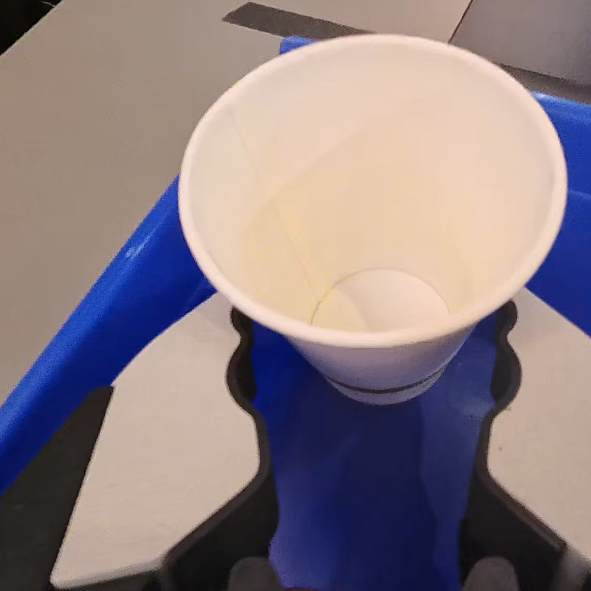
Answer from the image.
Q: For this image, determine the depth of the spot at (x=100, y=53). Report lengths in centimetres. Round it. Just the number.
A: 34
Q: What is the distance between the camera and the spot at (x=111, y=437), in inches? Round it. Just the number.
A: 3
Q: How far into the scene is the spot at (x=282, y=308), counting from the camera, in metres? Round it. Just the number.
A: 0.14
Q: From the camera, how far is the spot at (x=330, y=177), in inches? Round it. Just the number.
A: 5
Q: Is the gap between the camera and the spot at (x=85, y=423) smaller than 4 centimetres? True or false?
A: False
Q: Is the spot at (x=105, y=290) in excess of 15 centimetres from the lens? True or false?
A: False
